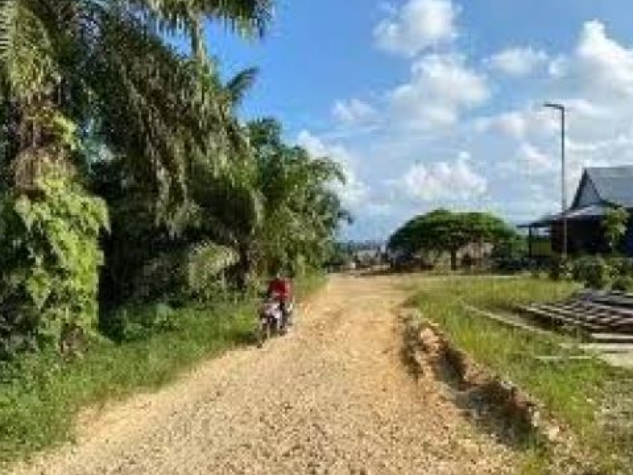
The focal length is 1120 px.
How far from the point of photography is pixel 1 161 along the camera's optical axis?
48.9ft

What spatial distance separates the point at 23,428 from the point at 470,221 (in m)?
43.4

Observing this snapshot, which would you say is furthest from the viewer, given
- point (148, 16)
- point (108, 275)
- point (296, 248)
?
point (296, 248)

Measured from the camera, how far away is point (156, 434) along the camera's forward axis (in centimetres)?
1017

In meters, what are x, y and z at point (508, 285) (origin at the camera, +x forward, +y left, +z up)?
(28.33, -4.80, -1.21)

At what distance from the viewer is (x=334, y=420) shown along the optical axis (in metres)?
10.4

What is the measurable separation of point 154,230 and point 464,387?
10589 millimetres

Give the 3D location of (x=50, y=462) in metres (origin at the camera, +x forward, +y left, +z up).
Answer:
(9.13, 2.19, -1.85)

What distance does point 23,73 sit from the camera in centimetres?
1276

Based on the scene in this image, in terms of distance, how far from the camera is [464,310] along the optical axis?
20.4m

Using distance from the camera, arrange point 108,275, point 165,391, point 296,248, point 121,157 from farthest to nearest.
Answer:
point 296,248
point 108,275
point 121,157
point 165,391

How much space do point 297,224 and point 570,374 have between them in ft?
41.7

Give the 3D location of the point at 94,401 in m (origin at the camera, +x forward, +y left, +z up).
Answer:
(11.27, 2.25, -1.66)

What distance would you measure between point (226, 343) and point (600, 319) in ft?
19.8

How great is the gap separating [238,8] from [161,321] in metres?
5.23

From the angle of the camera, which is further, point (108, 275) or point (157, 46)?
point (108, 275)

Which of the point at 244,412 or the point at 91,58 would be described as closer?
the point at 244,412

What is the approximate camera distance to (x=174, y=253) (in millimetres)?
20890

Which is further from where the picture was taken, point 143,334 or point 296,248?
point 296,248

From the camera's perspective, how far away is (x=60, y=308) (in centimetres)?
1364

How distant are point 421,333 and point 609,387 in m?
5.33

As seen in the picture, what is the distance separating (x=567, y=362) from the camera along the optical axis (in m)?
13.5

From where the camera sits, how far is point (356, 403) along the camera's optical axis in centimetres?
1128
